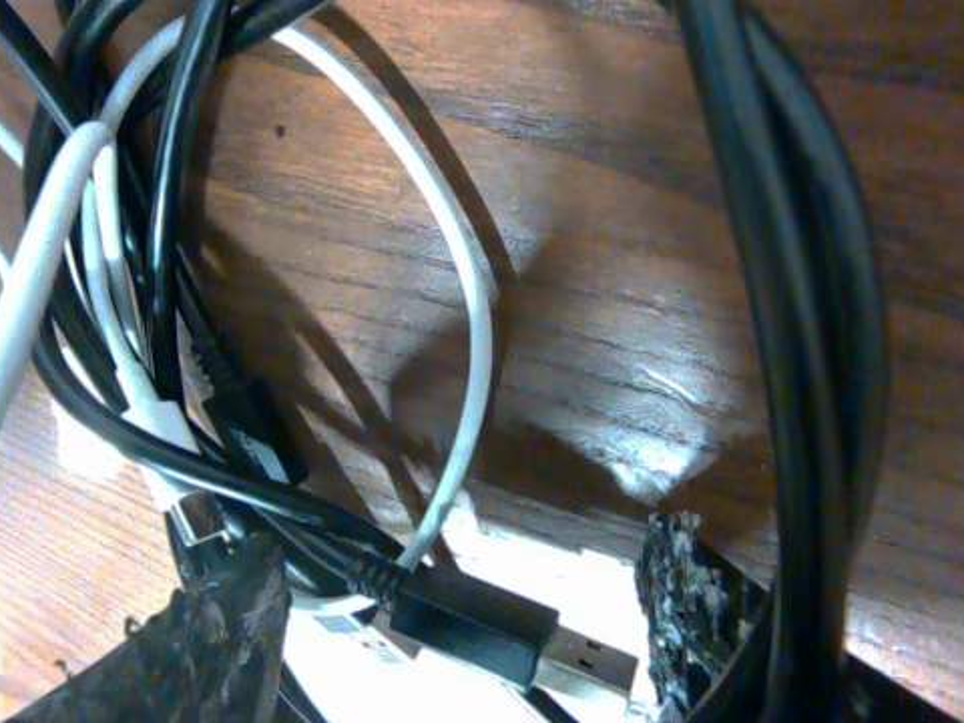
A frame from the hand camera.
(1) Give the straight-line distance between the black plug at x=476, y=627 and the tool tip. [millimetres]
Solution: 7 mm
